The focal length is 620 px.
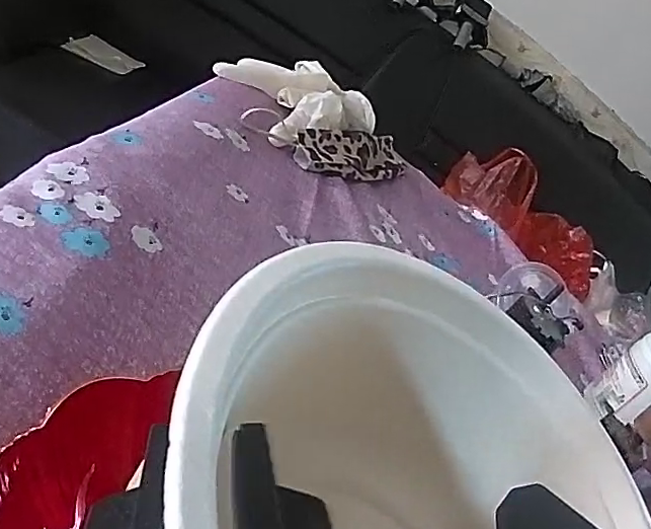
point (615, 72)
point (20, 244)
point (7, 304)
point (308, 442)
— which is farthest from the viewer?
point (615, 72)

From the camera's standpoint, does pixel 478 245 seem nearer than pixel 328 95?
No

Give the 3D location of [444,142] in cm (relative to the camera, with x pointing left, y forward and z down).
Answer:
(-30.3, 151.3, -30.0)

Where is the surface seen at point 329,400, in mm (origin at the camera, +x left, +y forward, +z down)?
(-1, 139, 31)

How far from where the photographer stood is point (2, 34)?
3.493ft

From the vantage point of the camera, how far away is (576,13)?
1587 millimetres

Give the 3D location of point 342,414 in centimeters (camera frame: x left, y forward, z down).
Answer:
(-0.5, 14.2, 3.5)

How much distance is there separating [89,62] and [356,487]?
134.9 cm

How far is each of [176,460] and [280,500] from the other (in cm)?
2.0

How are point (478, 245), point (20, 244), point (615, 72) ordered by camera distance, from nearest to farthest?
point (20, 244), point (478, 245), point (615, 72)

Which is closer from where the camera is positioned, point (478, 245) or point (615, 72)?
point (478, 245)

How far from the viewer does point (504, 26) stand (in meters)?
1.640

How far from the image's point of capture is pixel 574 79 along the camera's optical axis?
1.676m

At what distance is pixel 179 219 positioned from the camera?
1.258 ft

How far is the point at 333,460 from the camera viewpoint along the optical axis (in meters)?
0.143

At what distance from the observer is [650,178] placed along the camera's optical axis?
69.78 inches

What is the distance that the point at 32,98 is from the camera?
1056 mm

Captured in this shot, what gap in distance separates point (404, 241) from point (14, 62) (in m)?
0.943

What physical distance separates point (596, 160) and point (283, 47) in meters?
0.911

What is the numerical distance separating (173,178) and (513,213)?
3.200 ft

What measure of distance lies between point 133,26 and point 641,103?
1462 millimetres

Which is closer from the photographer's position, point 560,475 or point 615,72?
point 560,475

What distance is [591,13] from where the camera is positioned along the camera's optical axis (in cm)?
157.7
